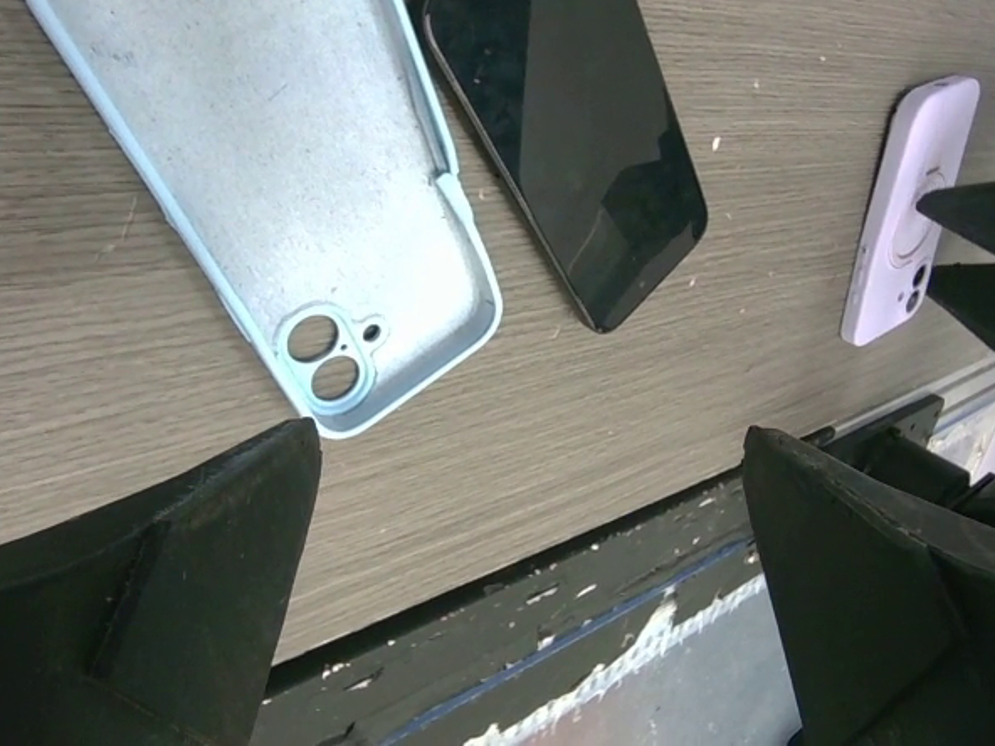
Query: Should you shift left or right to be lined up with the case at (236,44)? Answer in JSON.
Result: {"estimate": "left"}
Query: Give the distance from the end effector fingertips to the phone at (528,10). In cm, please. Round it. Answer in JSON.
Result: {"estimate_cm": 13}
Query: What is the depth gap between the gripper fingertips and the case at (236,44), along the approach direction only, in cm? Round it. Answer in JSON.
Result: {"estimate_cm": 8}
